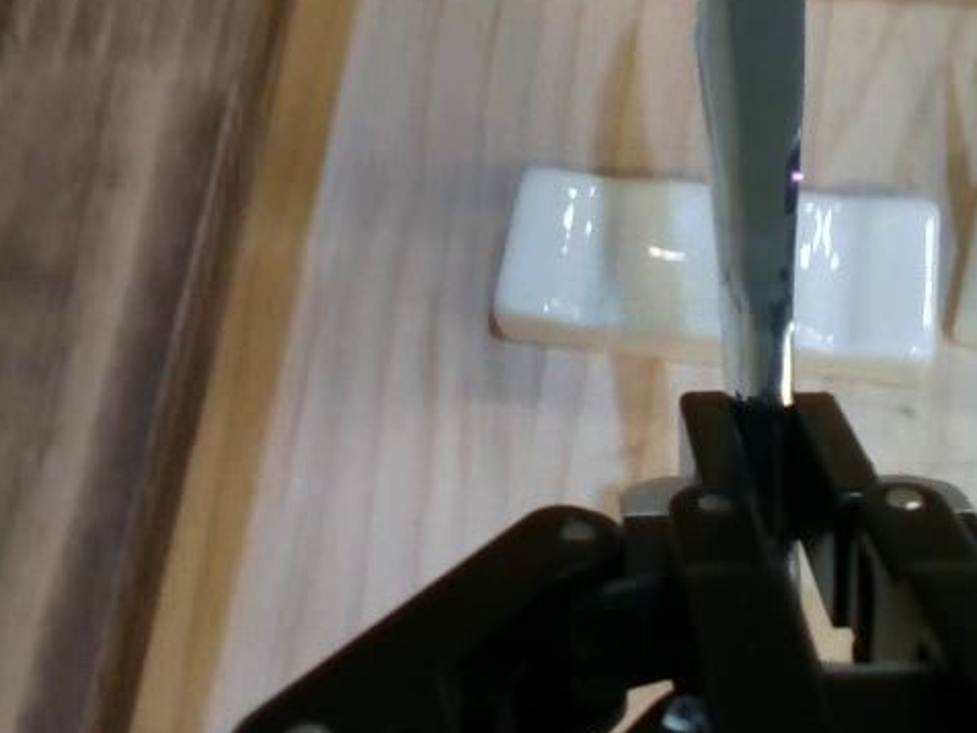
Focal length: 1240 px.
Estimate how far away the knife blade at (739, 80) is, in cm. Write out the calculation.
Physical span ≈ 1.3 cm
Endpoints: (700, 80), (803, 80)
Span in pixels = 803 - 700 = 103 px
Depth = focal length * physical span / span in pixels = 1240 * 1.3 / 103 = 15.7 cm
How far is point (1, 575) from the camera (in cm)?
21.2
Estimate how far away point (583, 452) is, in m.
0.315
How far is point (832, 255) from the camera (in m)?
0.308
